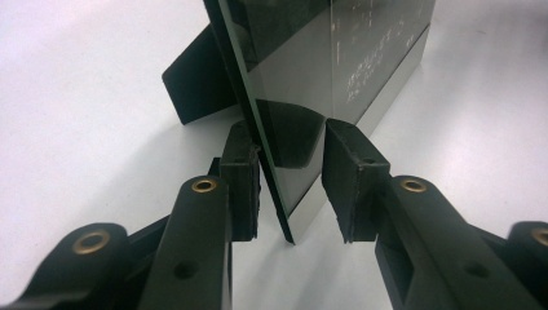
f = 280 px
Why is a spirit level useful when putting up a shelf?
Its bubble shows whether the shelf is level.
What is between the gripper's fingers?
The edge of a dark, glossy panel
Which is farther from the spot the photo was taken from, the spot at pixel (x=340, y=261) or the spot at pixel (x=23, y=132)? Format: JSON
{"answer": "spot at pixel (x=23, y=132)"}
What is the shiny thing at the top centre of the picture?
A dark, glossy panel with pale markings
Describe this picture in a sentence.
Two black gripper fingers are on either side of the edge of a dark, shiny upright panel with a support behind it, standing on a white surface.
